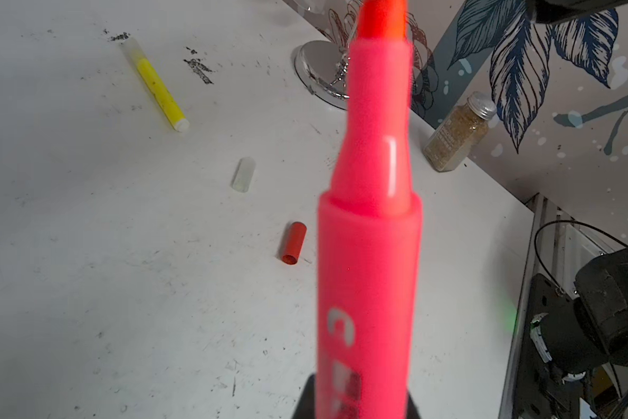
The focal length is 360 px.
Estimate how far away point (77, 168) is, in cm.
30.2
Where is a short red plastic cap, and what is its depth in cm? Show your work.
Position in the image: (292, 242)
Opposite edges: (288, 263), (300, 222)
Size in pixels = sqrt((300 - 288)^2 + (263 - 222)^2) = 43 px
Real size ≈ 3.9 cm
Depth = focal length * real size / size in pixels = 360 * 3.9 / 43 = 32.7 cm
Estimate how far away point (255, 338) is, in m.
0.284
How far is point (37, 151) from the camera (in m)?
0.296
